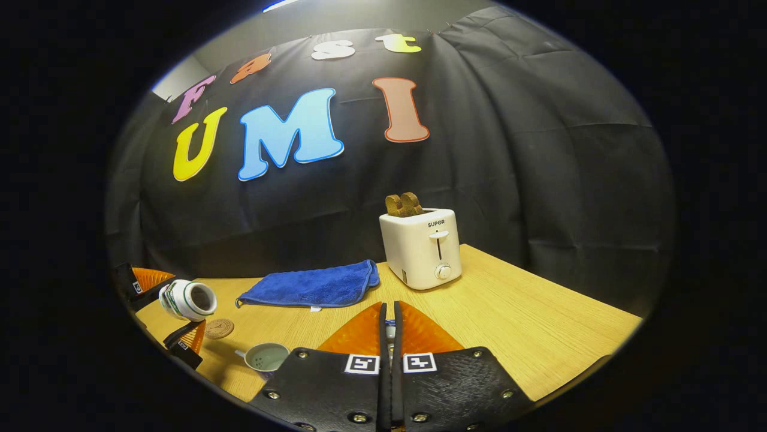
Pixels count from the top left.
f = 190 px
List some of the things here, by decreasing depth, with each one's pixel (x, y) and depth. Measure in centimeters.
- blue letter M: [310, 116], 49.9 cm
- blue towel: [346, 285], 38.1 cm
- white toaster: [422, 250], 33.2 cm

